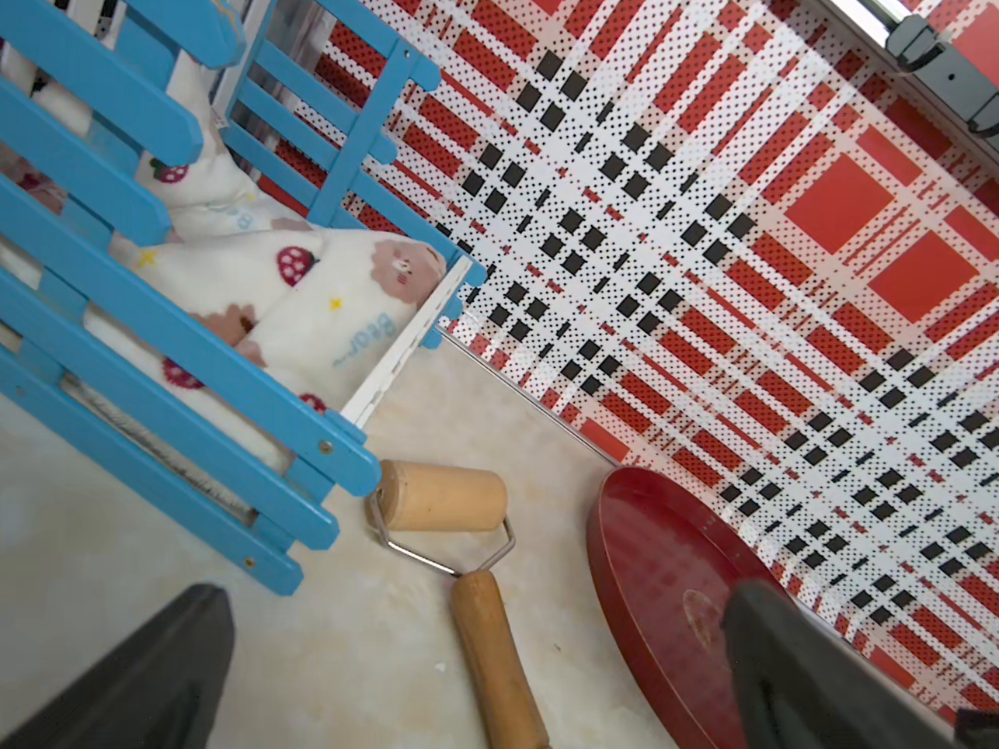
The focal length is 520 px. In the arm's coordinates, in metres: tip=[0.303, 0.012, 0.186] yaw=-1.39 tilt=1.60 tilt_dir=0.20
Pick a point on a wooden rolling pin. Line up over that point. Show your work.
Wooden rolling pin: at (429, 497)
Spot straight below the gripper: below the image
Gap right in the image ~ 0.063 m
Gap up in the image ~ 0.189 m
Image right, in the arm's axes = (cos(yaw), sin(yaw)) = (cos(-1.39), sin(-1.39)) = (0.180, -0.984)
Image up, in the arm's axes = (-sin(yaw), cos(yaw)) = (0.984, 0.180)
Move = gap right * image right + gap up * image up = 0.063 * (0.180, -0.984) + 0.189 * (0.984, 0.180) = (0.197, -0.028) m
Goal = tip + move = (0.303, 0.012) + (0.197, -0.028) = (0.500, -0.016) m
Distance to move = sqrt(0.197**2 + (-0.028)**2) = 0.199 m
Lined up to begin with (within 0.02 m)? 0.199 >= 0.02, so no
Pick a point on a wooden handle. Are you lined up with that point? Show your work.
Wooden handle: at (506, 701)
Spot straight below the gripper: below the image
Gap right in the image ~ 0.129 m
Gap up in the image ~ 0.104 m
Image right, in the arm's axes = (cos(yaw), sin(yaw)) = (cos(-1.39), sin(-1.39)) = (0.180, -0.984)
Image up, in the arm's axes = (-sin(yaw), cos(yaw)) = (0.984, 0.180)
Move = gap right * image right + gap up * image up = 0.129 * (0.180, -0.984) + 0.104 * (0.984, 0.180) = (0.126, -0.108) m
Goal = tip + move = (0.303, 0.012) + (0.126, -0.108) = (0.429, -0.096) m
Distance to move = sqrt(0.126**2 + (-0.108)**2) = 0.166 m
Lined up (within 0.02 m)? 0.166 >= 0.02, so no
